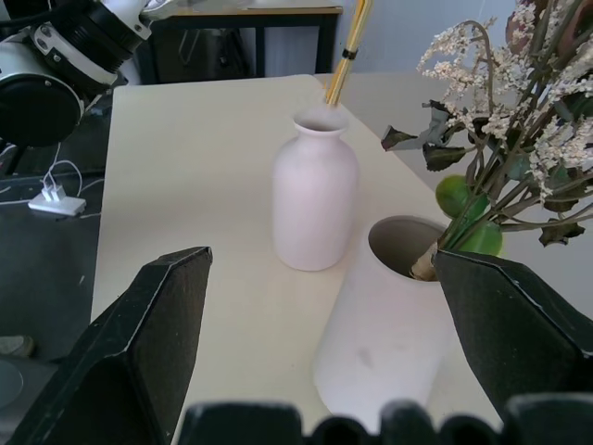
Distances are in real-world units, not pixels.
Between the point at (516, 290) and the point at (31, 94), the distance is 33.1 centimeters.
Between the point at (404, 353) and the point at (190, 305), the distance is 14.9 centimeters.
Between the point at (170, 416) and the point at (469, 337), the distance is 6.9 centimeters.
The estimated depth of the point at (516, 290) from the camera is 7.0 centimeters.
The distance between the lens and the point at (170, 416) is 7.0 centimeters.
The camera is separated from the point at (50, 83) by 27.6 centimeters.
